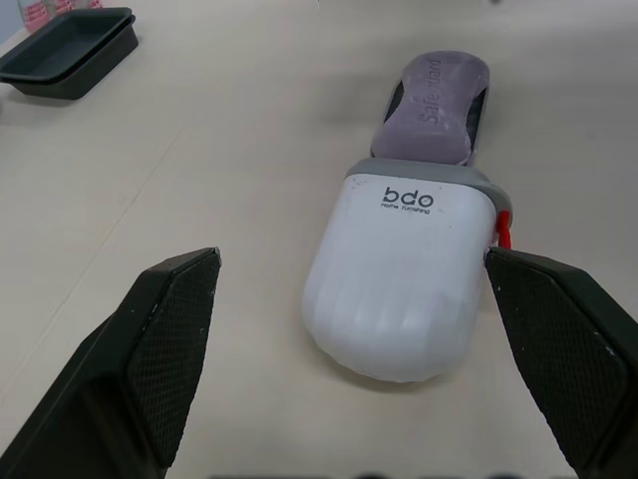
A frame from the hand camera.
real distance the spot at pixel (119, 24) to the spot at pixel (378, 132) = 292 millimetres
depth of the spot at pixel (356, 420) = 136 millimetres
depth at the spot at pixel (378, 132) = 192 millimetres
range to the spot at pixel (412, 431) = 131 millimetres
